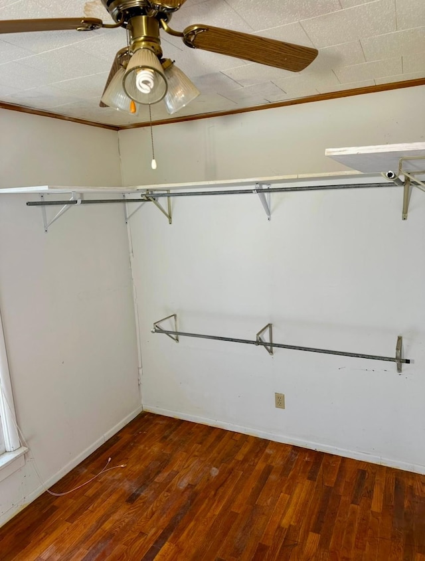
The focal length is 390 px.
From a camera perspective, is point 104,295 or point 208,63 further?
point 104,295

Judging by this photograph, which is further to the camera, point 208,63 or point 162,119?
point 162,119

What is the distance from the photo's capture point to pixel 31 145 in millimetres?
2416

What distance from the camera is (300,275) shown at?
263cm

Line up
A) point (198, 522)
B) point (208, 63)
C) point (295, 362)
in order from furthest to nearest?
1. point (295, 362)
2. point (198, 522)
3. point (208, 63)

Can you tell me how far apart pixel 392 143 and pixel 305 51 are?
1.43m

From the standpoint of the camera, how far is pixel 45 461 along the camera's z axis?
8.41 feet

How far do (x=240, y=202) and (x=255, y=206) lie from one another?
12 centimetres

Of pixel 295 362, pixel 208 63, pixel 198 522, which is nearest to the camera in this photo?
pixel 208 63

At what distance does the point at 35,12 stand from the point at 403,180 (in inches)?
74.7

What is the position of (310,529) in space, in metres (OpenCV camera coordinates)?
(0.54, 1.36, 2.14)

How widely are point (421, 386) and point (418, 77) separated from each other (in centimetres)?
178

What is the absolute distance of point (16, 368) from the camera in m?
2.35

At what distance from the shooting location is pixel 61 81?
1857 millimetres

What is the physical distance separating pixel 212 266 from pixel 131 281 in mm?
771

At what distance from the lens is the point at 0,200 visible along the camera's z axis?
2.21 metres

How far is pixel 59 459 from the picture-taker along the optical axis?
266 cm

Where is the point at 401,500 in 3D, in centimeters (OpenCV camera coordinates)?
(111, 130, 230)

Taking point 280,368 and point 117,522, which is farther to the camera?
point 280,368

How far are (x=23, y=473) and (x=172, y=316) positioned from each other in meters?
1.44

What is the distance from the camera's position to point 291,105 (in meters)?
2.51

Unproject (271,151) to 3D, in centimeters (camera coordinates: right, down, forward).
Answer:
(40, -87, 263)

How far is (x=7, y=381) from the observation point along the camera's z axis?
2.29m
